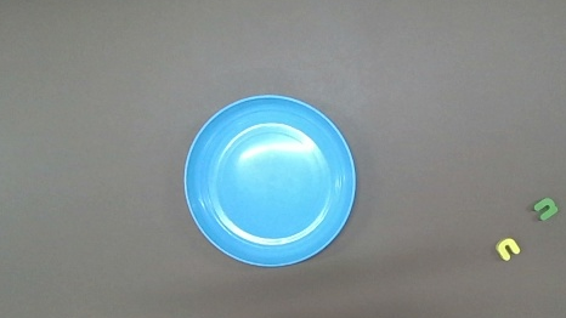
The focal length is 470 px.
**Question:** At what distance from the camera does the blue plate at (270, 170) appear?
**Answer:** 55.7 cm.

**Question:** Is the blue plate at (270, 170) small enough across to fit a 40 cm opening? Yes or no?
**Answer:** Yes.

